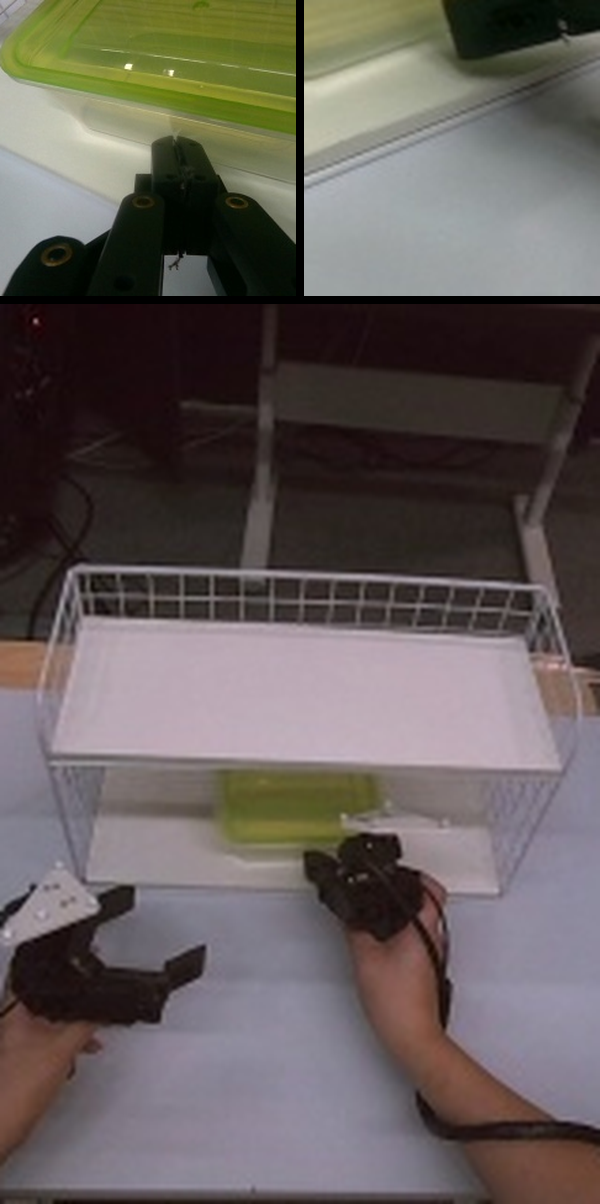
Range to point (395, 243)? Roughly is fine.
Point (395, 243) sits about 20 cm away.
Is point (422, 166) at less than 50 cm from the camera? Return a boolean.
true
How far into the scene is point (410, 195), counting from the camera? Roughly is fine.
It's about 21 cm away.
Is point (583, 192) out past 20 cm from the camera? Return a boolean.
true
